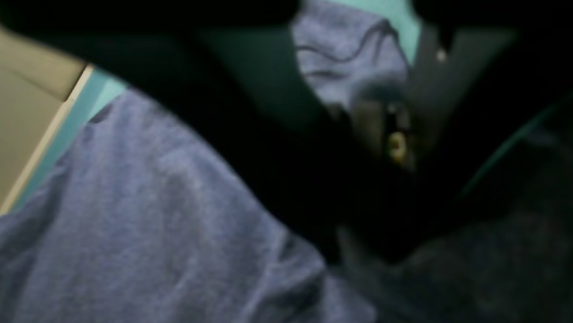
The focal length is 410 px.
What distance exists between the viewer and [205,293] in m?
0.164

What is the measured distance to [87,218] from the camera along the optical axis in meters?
0.334

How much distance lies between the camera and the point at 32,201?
1.423 ft

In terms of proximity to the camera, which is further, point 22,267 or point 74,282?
point 22,267

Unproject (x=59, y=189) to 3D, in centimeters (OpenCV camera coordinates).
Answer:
(-21.3, 2.9, 43.8)

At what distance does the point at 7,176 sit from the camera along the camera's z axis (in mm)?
707

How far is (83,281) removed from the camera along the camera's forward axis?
0.280 meters

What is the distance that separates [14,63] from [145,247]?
2.069 feet

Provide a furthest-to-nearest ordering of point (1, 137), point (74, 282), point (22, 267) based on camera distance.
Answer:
1. point (1, 137)
2. point (22, 267)
3. point (74, 282)

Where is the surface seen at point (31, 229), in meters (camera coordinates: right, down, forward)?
(-0.227, 0.064, 0.415)

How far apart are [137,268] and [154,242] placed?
0.052 ft

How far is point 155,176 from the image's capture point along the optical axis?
0.928 ft

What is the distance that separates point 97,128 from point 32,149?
328mm

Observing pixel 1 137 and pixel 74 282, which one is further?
pixel 1 137

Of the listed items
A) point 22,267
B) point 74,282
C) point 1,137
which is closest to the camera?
point 74,282

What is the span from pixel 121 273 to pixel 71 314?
0.066 metres

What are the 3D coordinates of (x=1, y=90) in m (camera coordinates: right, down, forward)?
(-0.422, -0.101, 0.723)

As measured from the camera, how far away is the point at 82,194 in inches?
15.63

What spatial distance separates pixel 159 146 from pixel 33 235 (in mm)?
192

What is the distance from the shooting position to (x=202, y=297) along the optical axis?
6.49 inches

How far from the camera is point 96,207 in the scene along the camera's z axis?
0.322 metres

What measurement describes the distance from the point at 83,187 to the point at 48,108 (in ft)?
1.379
